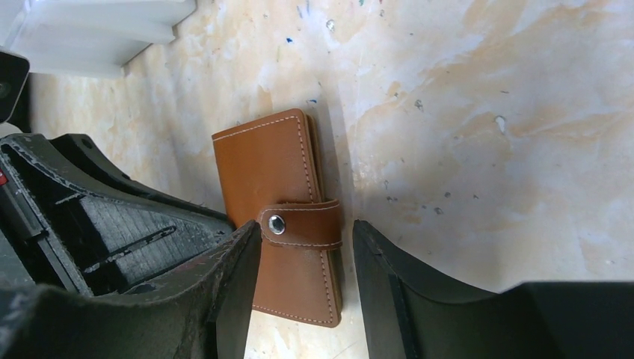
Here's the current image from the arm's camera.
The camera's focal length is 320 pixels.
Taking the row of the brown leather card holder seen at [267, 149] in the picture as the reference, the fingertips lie below it.
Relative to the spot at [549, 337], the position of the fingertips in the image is higher.
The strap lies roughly 0.3 centimetres from the fingertips.
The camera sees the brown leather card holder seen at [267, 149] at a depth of 16.5 centimetres.
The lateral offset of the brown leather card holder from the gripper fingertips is 2.1 centimetres to the left.
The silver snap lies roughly 2.0 centimetres from the fingertips.
